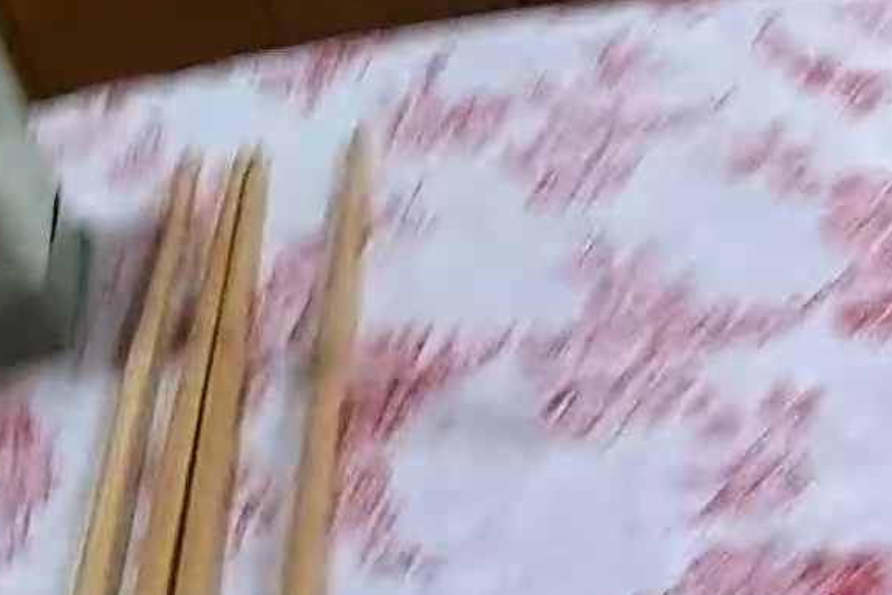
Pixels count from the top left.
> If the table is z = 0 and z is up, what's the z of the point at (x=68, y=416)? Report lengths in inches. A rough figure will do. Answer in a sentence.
Its height is 0 inches.
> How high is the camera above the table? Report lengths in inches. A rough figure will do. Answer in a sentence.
The camera is at 6 inches.
